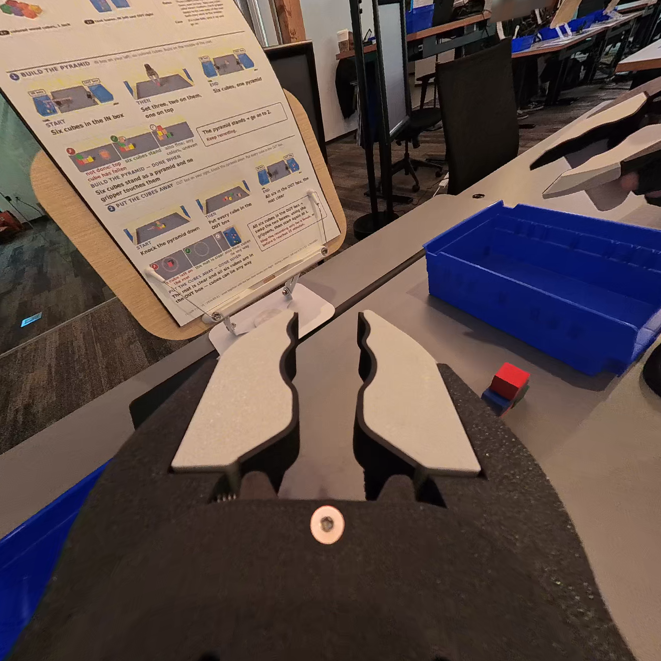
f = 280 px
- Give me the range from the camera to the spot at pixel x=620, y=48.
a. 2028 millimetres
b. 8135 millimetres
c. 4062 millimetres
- c. 4062 millimetres
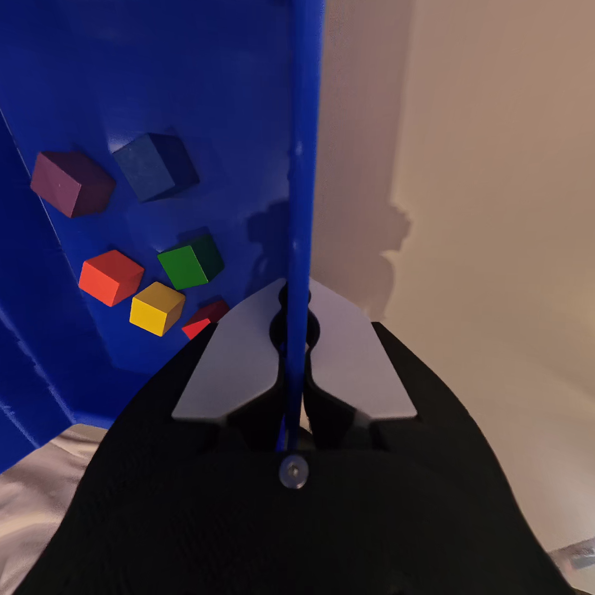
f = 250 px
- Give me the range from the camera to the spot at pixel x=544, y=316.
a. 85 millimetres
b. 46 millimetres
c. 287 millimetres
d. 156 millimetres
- d. 156 millimetres
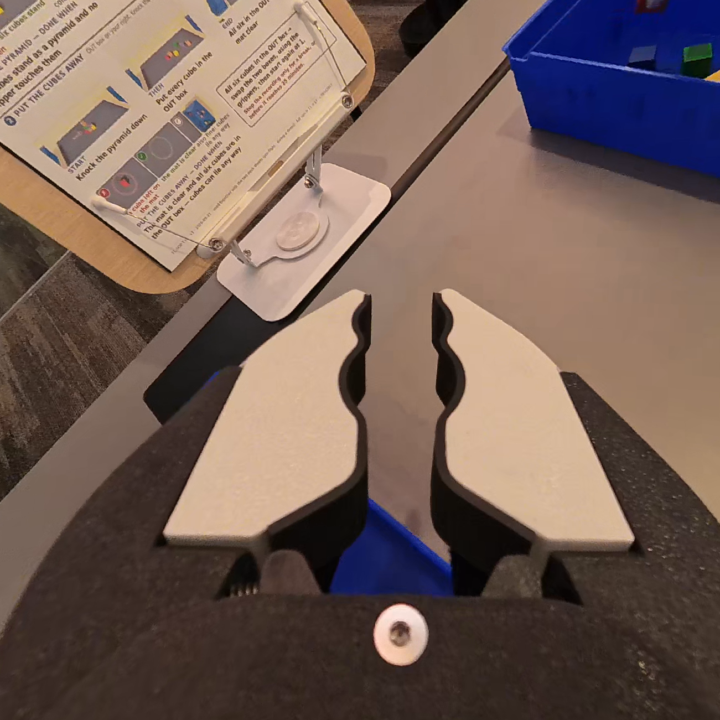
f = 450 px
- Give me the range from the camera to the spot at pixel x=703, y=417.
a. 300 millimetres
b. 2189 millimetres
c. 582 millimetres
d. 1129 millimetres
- a. 300 millimetres
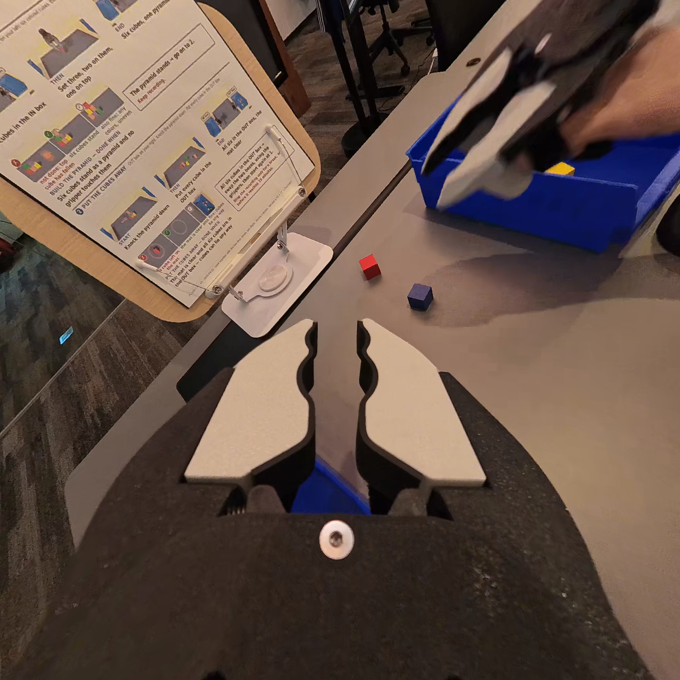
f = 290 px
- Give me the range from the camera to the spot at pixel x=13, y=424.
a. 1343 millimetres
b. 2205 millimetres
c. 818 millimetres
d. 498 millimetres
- b. 2205 millimetres
